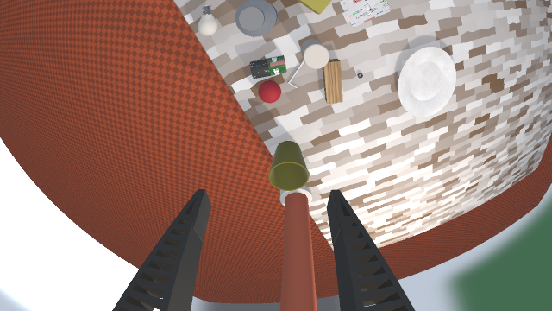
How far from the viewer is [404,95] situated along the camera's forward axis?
37.6 cm

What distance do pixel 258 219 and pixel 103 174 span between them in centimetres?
154.0

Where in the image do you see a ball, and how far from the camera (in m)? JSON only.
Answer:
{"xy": [269, 92], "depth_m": 0.362}

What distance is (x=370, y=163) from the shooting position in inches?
20.18

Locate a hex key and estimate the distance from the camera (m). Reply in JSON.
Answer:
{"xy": [294, 74], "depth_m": 0.376}

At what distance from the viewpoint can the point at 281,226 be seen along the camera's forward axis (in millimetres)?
1838

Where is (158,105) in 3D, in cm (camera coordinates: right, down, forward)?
(-70.5, -29.7, 110.8)

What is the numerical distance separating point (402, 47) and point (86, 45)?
1.58m

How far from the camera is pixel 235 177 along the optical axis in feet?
4.77

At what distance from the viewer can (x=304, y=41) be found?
1.108 feet

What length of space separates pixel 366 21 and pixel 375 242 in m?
0.83

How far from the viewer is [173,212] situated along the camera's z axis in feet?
5.91

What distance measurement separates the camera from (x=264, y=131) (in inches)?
18.27

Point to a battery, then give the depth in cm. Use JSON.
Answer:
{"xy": [268, 66], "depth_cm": 34.1}

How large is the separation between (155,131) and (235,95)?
1.08 m

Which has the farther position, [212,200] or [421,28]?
[212,200]

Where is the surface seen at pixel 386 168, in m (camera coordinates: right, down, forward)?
(0.301, 0.034, 0.520)

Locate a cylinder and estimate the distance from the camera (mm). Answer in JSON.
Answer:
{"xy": [314, 53], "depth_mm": 296}

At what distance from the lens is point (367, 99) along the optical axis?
1.323 feet

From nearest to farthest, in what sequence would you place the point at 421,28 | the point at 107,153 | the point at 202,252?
the point at 421,28, the point at 107,153, the point at 202,252

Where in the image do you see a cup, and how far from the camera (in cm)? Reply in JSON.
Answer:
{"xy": [288, 172], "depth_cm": 48.4}

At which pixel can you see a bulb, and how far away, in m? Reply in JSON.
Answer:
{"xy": [207, 22], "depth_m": 0.290}

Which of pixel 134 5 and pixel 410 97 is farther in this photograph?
pixel 134 5
